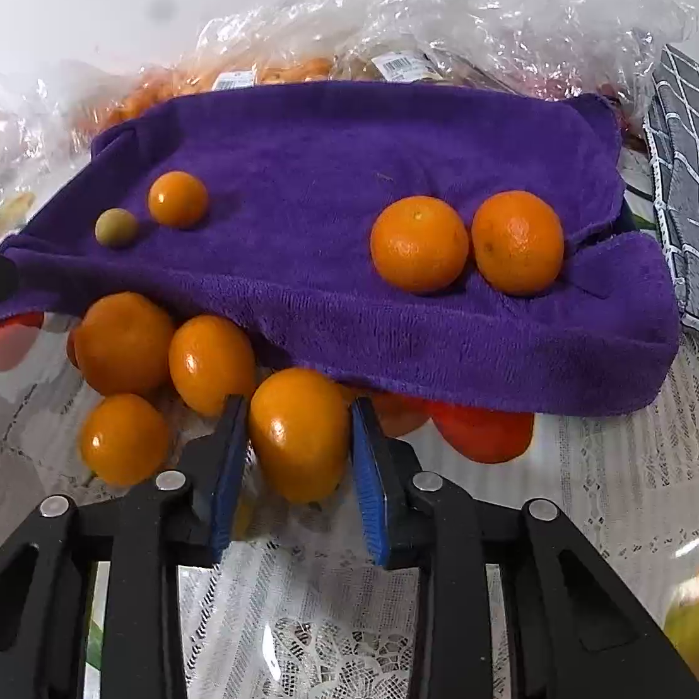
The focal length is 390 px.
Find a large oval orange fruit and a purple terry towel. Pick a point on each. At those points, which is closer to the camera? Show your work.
Large oval orange fruit: pixel (212, 364), depth ≈ 12.4 cm
Purple terry towel: pixel (299, 168), depth ≈ 23.4 cm
Depths: 12.4 < 23.4
Answer: large oval orange fruit
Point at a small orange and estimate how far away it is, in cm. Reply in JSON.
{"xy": [419, 245], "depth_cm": 13.7}
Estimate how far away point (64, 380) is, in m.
0.165
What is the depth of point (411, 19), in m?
0.258
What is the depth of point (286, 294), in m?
0.122
